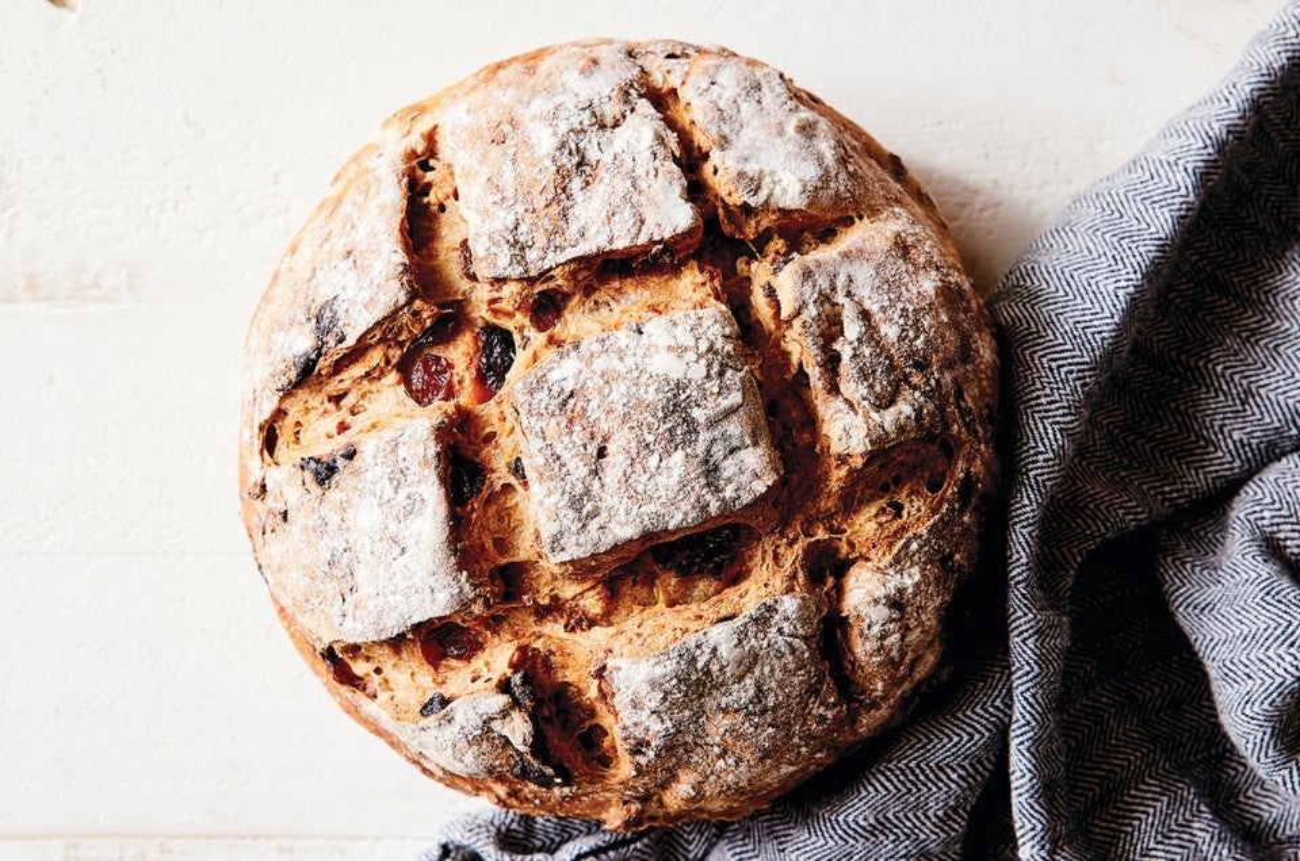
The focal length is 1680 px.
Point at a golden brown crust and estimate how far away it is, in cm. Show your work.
Position in the image: (619, 432)
Endpoints: (581, 811), (662, 42)
Apparent size = √((662 - 581)² + (811 - 42)²) = 773 px
Real size ≈ 20.5 cm
Distance from the camera = focal length · real size / apparent size = 1680 · 20.5 / 773 = 44.6 cm
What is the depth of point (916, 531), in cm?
44.7
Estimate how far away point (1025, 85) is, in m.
0.538
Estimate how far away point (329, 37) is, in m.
0.543
